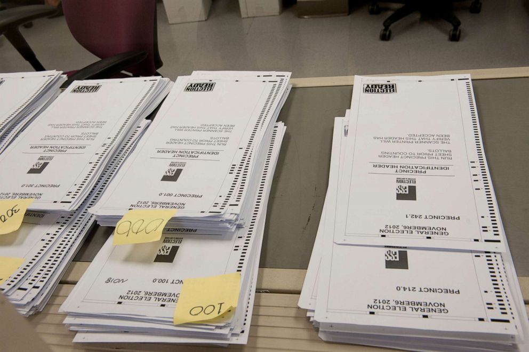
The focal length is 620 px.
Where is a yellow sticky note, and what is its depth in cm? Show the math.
Location: (207, 298)
Opposite edges: (173, 315), (240, 283)
Apparent span = sqrt((240 - 173)^2 + (315 - 283)^2) = 74 px
Actual span: about 9.0 cm
Depth = focal length * actual span / apparent span = 620 * 9.0 / 74 = 75.4 cm
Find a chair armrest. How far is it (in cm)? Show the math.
Location: (106, 67)
Opposite edges: (61, 86), (146, 52)
Apparent span = sqrt((146 - 61)^2 + (86 - 52)^2) = 92 px
Actual span: about 19.3 cm
Depth = focal length * actual span / apparent span = 620 * 19.3 / 92 = 130.1 cm
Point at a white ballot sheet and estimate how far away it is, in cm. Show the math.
Location: (163, 280)
Opposite edges: (75, 337), (263, 227)
Apparent span = sqrt((263 - 75)^2 + (337 - 227)^2) = 218 px
Actual span: about 27.8 cm
Depth = focal length * actual span / apparent span = 620 * 27.8 / 218 = 79.1 cm
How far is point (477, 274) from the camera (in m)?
0.73
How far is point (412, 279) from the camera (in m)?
0.74
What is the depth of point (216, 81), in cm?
108.4
